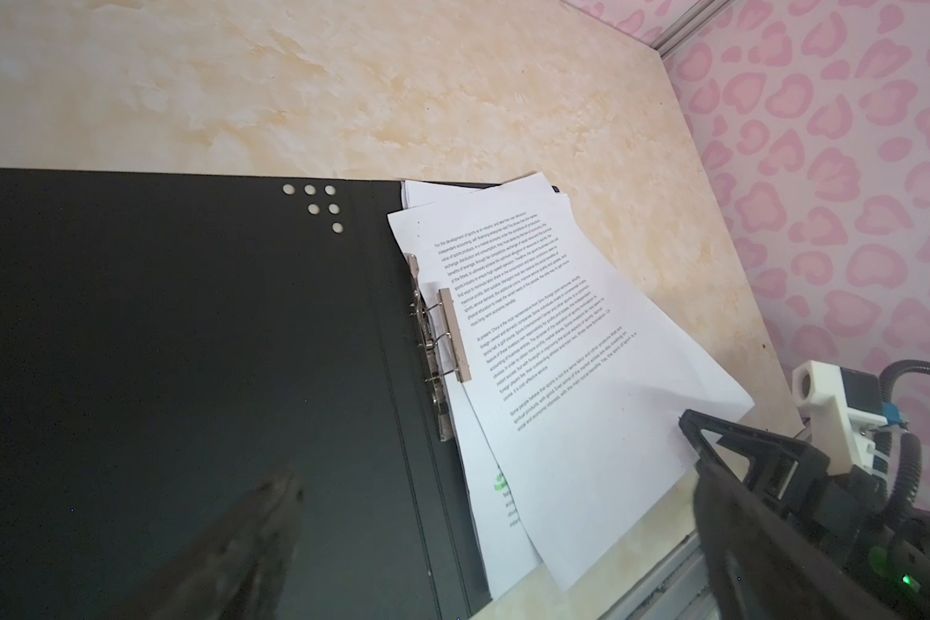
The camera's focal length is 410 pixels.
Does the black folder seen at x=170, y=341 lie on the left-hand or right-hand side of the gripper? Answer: left
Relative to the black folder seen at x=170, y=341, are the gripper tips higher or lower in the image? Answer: lower
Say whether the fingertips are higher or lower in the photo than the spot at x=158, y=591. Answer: higher
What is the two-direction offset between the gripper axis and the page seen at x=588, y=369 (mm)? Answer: right: 98 mm, down: 194 mm
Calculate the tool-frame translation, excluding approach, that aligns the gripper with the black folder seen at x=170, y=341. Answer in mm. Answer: left: 181 mm, down: 57 mm
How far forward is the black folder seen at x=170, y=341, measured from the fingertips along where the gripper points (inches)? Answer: approx. 5.0 in
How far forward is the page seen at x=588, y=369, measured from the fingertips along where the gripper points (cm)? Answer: approx. 25.7 cm
